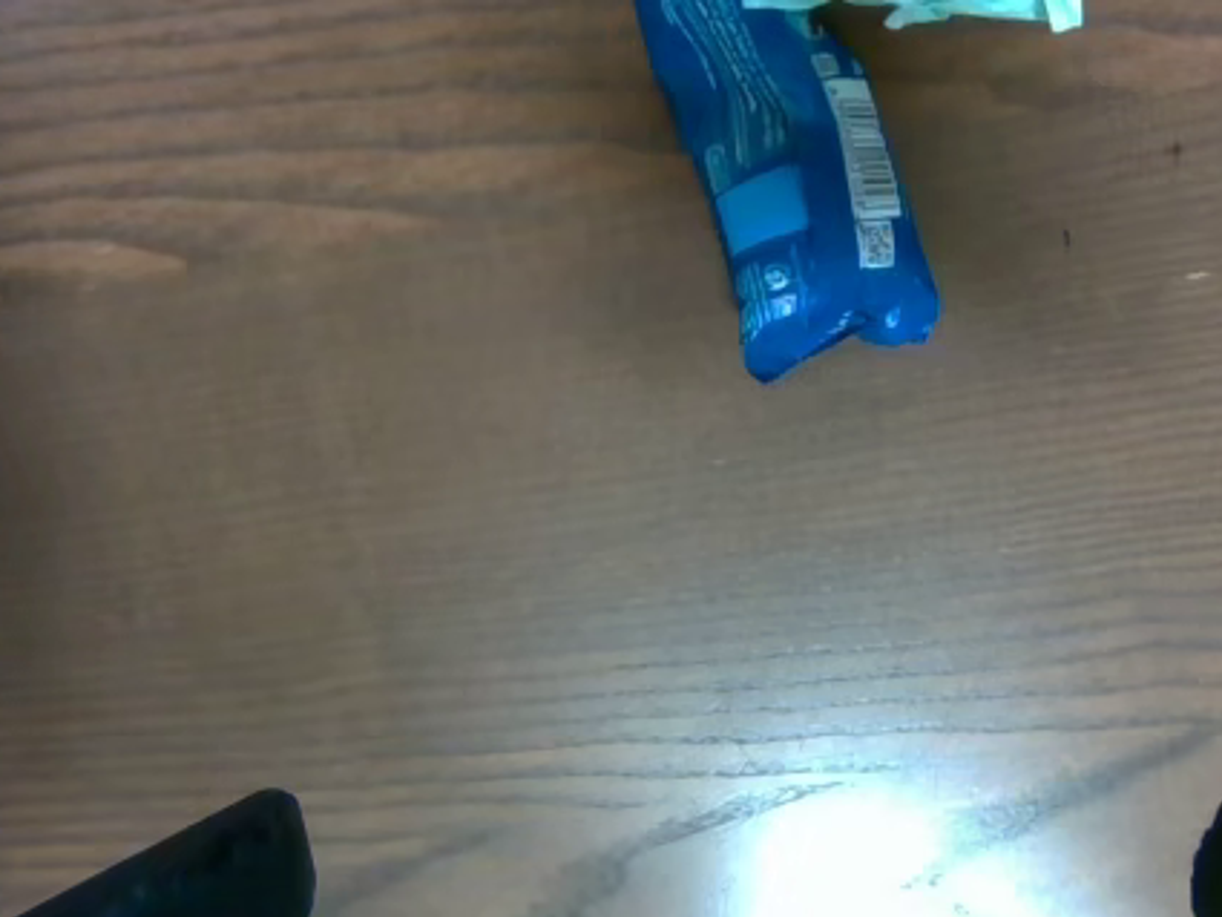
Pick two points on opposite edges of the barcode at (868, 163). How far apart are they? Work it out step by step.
Actual size ≈ 3.5 cm
Opposite edges: (849, 78), (880, 216)
Apparent size = √((880 − 849)² + (216 − 78)²) = 141 px
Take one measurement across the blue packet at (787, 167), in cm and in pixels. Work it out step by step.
Actual size ≈ 4.6 cm
Opposite edges: (708, 193), (883, 137)
Apparent size = √((883 − 708)² + (193 − 137)²) = 184 px
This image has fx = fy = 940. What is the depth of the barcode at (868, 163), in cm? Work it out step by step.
Distance from the camera = focal length × actual size / apparent size = 940 × 3.5 / 141 = 23.3 cm
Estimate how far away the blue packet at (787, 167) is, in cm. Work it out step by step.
Distance from the camera = focal length × actual size / apparent size = 940 × 4.6 / 184 = 23.5 cm
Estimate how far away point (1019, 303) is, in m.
0.27
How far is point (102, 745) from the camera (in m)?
0.28
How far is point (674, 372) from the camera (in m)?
0.27
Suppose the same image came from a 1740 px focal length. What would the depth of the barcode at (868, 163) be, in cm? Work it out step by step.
Distance from the camera = focal length × actual size / apparent size = 1740 × 3.5 / 141 = 43.2 cm
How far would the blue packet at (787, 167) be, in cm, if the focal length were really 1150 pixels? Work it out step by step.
Distance from the camera = focal length × actual size / apparent size = 1150 × 4.6 / 184 = 28.8 cm
